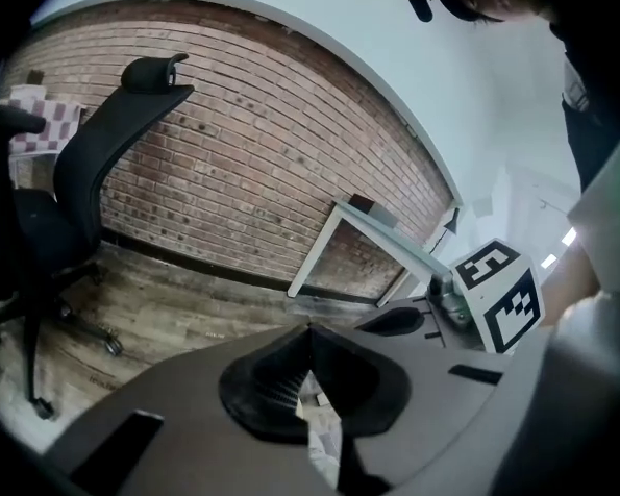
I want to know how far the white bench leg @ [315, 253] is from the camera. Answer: 102.0 cm
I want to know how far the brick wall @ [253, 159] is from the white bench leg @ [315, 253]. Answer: 65.3 cm
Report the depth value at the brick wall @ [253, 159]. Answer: 68.2 cm
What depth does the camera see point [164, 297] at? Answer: 59.4 cm
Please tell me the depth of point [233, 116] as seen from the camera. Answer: 55.1 cm
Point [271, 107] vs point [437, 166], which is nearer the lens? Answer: point [271, 107]
